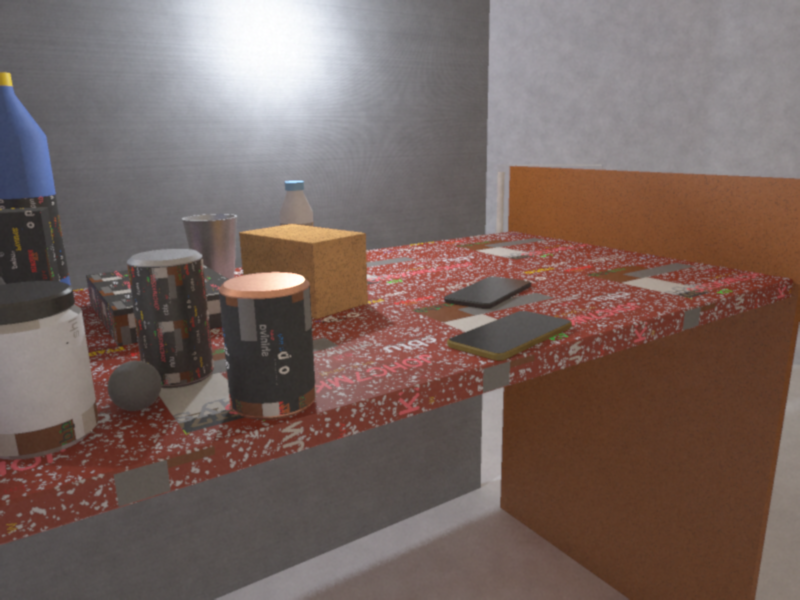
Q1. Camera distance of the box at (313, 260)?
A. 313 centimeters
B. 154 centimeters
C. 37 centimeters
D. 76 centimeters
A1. D.

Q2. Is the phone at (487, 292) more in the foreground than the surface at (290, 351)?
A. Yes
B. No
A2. B.

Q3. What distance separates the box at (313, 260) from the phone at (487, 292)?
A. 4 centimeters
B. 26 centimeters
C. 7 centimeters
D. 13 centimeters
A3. B.

